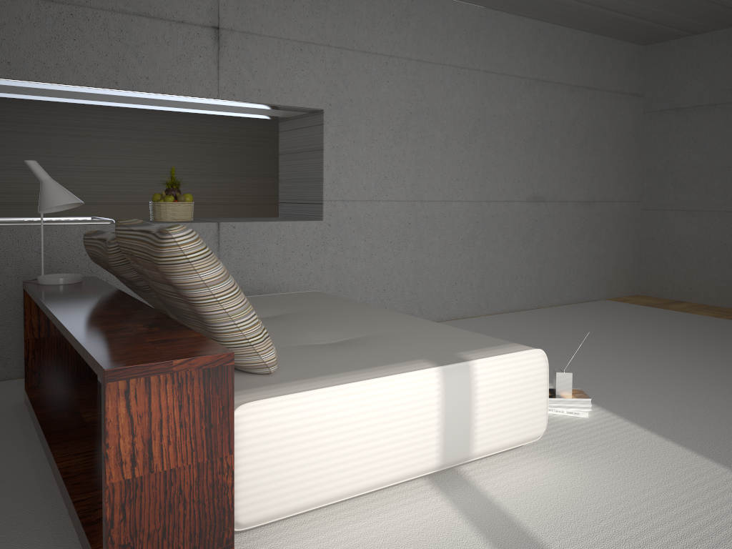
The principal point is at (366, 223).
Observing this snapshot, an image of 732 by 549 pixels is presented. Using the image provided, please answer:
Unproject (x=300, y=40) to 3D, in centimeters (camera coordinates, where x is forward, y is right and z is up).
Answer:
(525, -54, 152)

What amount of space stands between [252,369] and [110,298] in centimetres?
104

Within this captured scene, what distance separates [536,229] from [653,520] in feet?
15.5

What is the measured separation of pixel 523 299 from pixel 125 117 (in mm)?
5612

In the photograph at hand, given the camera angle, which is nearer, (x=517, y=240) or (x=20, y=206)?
(x=517, y=240)

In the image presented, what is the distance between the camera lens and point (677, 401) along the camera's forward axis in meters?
3.83

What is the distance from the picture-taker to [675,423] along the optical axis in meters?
3.45

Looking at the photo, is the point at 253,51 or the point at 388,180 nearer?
the point at 253,51

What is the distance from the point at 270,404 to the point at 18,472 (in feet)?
4.65

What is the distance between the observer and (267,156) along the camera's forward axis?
9.57 m

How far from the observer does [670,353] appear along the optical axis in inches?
197

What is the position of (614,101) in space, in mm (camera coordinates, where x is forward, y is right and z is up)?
(7628, 2999, 1474)

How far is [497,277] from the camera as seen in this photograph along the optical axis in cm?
664

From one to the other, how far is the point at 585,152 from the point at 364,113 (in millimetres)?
3113

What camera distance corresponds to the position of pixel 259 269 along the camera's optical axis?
16.8ft

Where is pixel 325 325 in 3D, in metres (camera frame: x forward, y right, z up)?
(3.44, -0.22, -0.55)

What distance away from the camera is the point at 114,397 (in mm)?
1853

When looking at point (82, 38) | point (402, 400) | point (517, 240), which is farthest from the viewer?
point (517, 240)

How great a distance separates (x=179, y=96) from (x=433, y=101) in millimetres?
2453

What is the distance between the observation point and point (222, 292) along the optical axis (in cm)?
234

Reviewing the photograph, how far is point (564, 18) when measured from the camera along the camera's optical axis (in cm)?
677

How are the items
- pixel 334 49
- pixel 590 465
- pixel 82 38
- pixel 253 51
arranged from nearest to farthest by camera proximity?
pixel 590 465
pixel 82 38
pixel 253 51
pixel 334 49

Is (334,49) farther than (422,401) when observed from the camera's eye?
Yes
